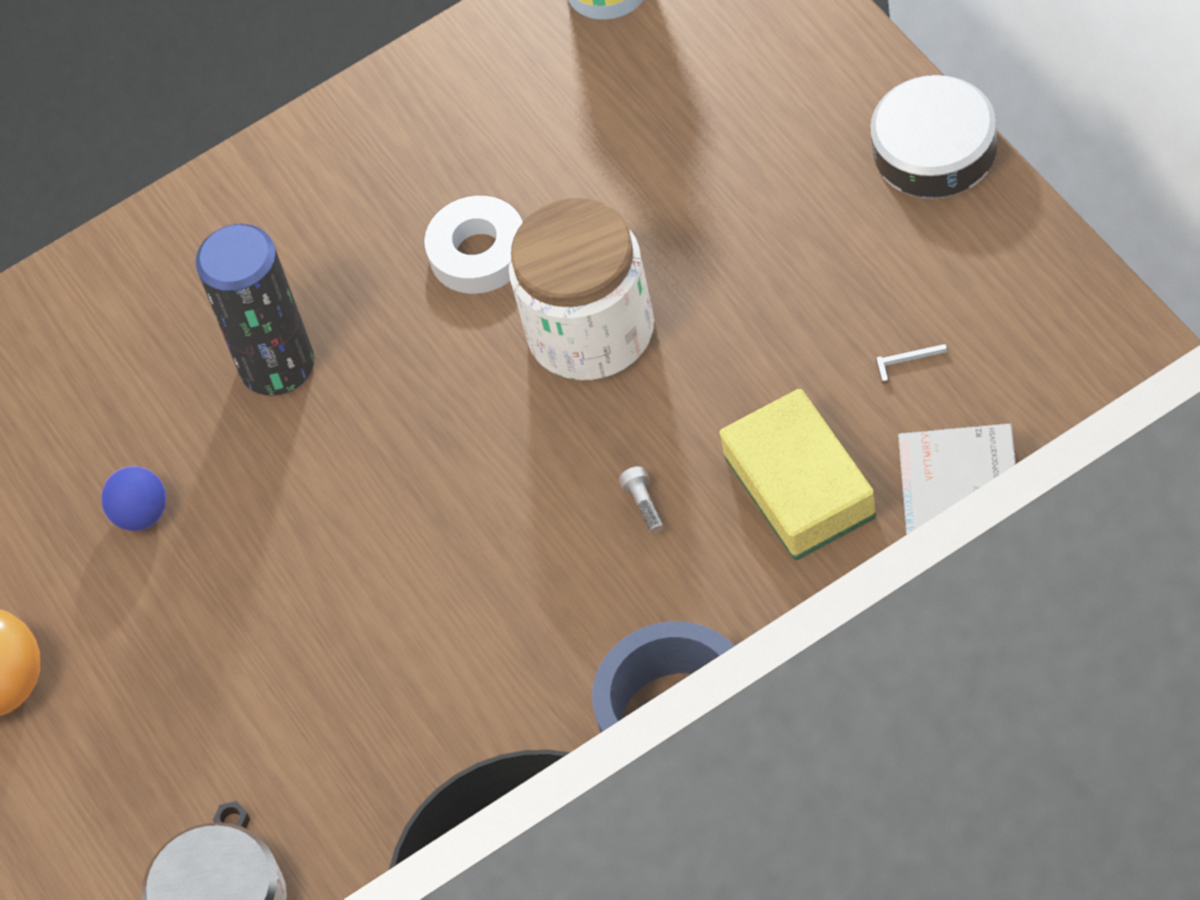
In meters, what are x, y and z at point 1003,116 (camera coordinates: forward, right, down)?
(2.722, 0.322, -0.266)

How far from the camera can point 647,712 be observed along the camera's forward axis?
153.8cm

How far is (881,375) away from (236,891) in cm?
54.6

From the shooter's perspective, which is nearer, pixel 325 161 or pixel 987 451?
pixel 987 451

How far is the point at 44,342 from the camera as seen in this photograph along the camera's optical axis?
236.7 cm

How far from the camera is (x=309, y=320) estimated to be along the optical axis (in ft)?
7.697

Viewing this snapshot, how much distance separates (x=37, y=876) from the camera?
2145 mm

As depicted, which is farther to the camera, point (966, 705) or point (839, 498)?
point (839, 498)

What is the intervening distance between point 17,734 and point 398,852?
1.062ft

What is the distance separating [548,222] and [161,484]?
12.20 inches

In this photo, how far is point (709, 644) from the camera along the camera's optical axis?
211.3cm

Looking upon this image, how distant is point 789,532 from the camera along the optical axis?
2.166m

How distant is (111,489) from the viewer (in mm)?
2245

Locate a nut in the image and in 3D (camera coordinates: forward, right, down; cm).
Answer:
(230,810), at (214.5, -23.3, 22.7)

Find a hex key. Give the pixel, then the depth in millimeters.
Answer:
(903, 358), 2258 millimeters

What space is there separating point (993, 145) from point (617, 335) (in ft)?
0.973

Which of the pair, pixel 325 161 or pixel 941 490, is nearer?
pixel 941 490

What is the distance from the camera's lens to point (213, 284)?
86.97 inches

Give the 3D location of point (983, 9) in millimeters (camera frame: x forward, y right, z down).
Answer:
(2634, 296, -340)
